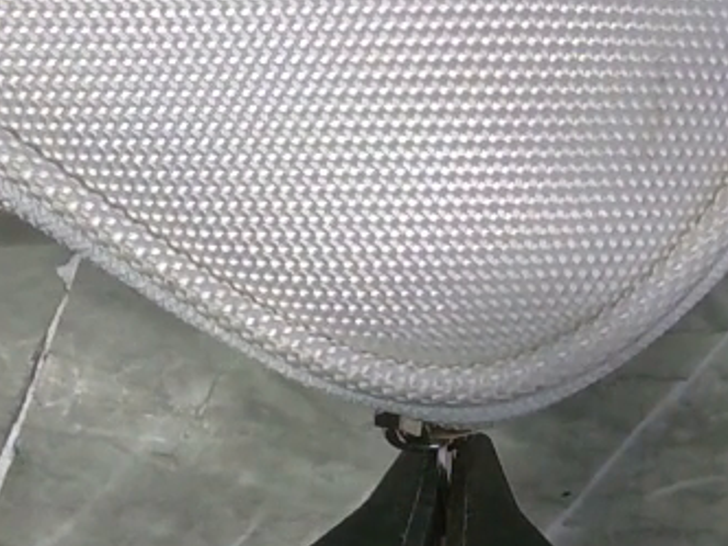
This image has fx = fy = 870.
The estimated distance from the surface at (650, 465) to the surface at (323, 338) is 0.120 m.
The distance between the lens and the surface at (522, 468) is 0.192 m.
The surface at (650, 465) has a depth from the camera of 0.190 m.
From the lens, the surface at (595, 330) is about 0.097 m away.
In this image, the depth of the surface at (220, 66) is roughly 0.099 m.
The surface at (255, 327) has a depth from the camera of 0.102 m.
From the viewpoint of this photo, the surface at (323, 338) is 0.100 m away.
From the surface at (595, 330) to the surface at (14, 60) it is 0.070 m.
